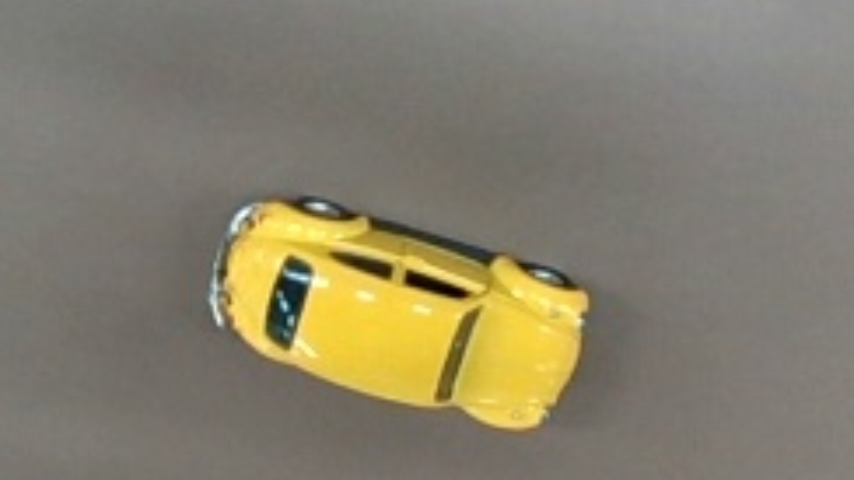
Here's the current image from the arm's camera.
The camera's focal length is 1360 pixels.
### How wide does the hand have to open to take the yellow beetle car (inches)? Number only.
1.9

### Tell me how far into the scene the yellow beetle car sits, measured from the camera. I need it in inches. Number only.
14.6

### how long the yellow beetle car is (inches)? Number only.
4.2

